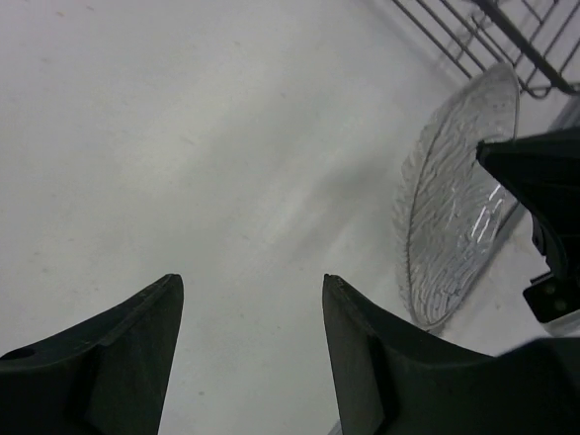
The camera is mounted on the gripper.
If the gripper moves 9 inches in the direction it points, is it still short of the dish rack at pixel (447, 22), or not? Answer yes or no.

Yes.

Is the dish rack on the gripper's right or left side?

Right.

